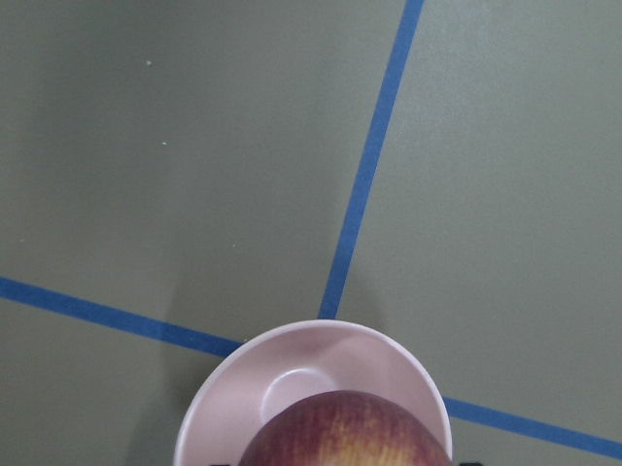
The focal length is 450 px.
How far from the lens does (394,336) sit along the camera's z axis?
0.263 m

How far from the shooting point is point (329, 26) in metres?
0.259

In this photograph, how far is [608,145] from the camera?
11.25 inches

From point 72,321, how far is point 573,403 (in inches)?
11.79

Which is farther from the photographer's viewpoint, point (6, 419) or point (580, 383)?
point (580, 383)

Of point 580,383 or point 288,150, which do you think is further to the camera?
point 580,383

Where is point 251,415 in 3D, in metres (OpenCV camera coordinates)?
(-0.032, 0.096, 0.241)

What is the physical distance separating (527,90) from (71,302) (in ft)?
0.951

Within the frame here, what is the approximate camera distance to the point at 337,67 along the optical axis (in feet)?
0.851

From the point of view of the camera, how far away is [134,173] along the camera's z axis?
243mm

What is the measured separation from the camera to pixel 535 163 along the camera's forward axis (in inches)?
10.92

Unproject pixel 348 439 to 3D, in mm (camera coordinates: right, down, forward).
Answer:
(12, 66, 145)

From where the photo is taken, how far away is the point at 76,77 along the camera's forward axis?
23.8cm

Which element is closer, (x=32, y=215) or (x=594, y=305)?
(x=32, y=215)

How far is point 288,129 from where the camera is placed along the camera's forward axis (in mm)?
255

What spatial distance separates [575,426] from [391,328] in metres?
0.137

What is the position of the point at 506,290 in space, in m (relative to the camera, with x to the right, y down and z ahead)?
(0.119, 0.034, 0.274)

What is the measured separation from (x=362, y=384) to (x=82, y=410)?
0.491ft

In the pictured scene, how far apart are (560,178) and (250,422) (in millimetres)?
235

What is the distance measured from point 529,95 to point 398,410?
21.4cm

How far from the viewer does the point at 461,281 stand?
269 mm
